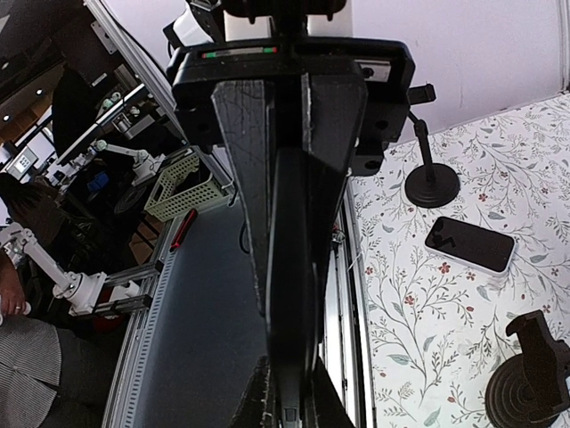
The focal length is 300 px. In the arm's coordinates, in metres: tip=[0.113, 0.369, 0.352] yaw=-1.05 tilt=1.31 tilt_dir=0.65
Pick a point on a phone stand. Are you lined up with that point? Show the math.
Phone stand: pixel (519, 385)
Where the gripper would land if lowered vertically: below the image
Error right in the image ≈ 0.152 m
Error up in the image ≈ 0.010 m
Image right, in the arm's axes = (cos(yaw), sin(yaw)) = (cos(-1.05), sin(-1.05)) = (0.498, -0.867)
Image up, in the arm's axes = (-sin(yaw), cos(yaw)) = (0.867, 0.498)
Move = error right × image right + error up × image up = 0.152 × (0.498, -0.867) + 0.010 × (0.867, 0.498) = (0.084, -0.127) m
Target = tip + move = (0.113, 0.369) + (0.084, -0.127) = (0.197, 0.242) m
Distance to move = √(0.084² + (-0.127)²) = 0.152 m
Lined up (within 0.02 m)? 0.152 ≥ 0.02, so no
